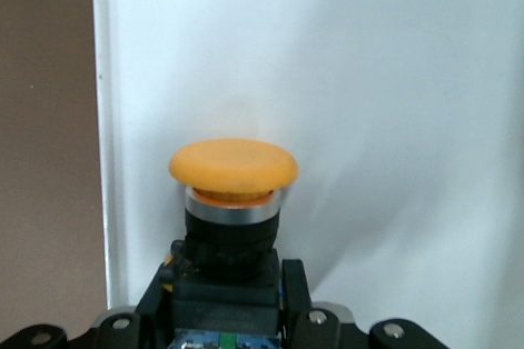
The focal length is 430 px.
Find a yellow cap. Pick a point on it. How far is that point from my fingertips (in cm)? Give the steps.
Where the fingertips would meet: at (230, 282), depth ≈ 16.4 cm
Yellow cap: at (227, 169), depth ≈ 11.8 cm
Forward = object depth − fingertip depth = 11.8 − 16.4 = -4.6 cm
Right of the fingertips ≈ 0.2 cm
Down from the fingertips ≈ -4.8 cm
Total distance = √(forward² + right² + down²) = √((-4.6)² + 0.2² + (-4.8)²) = 6.7 cm
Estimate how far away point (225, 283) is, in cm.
12.3
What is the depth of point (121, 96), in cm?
14.3
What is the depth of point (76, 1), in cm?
19.5
